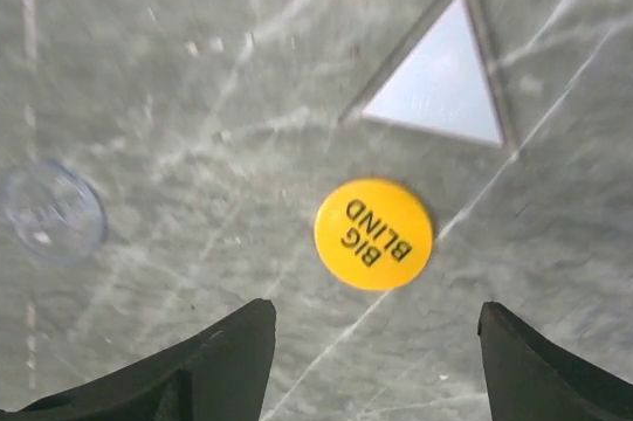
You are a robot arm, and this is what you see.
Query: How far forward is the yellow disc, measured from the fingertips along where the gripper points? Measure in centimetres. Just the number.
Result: 6.1
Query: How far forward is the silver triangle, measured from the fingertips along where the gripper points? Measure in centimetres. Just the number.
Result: 8.2
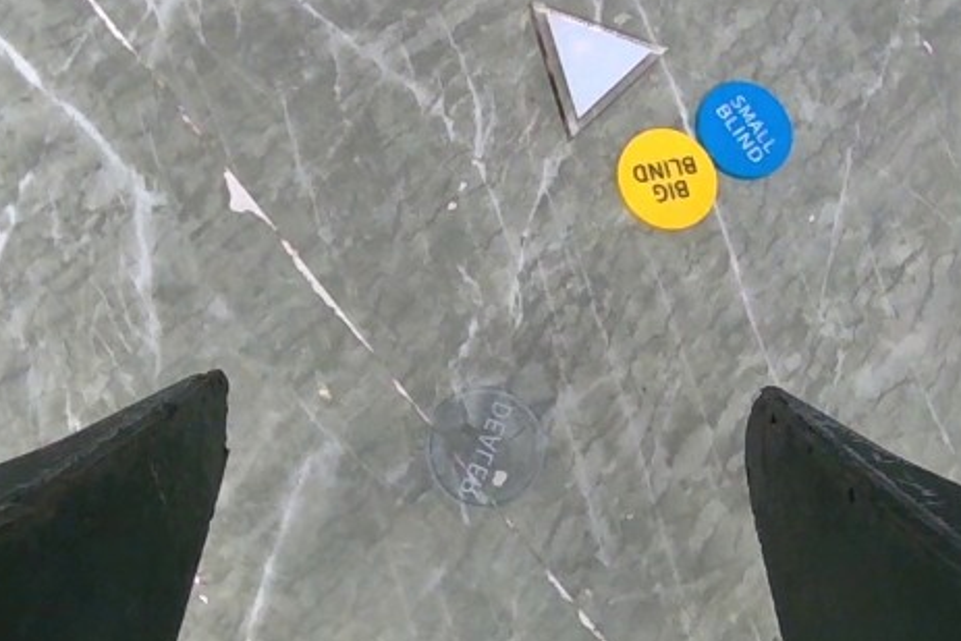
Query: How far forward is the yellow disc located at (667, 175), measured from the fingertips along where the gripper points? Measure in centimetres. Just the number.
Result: 23.2
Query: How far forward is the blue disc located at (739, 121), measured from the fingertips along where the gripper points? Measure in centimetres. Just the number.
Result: 26.4
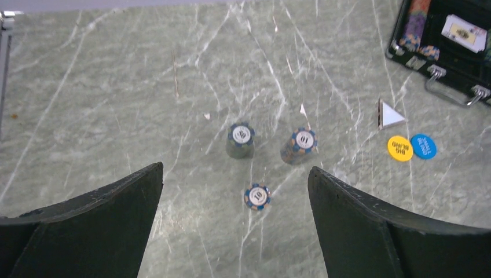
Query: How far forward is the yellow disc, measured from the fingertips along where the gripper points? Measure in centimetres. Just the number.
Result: 20.4
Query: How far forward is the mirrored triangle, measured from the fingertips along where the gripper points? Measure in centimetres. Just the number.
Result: 26.0
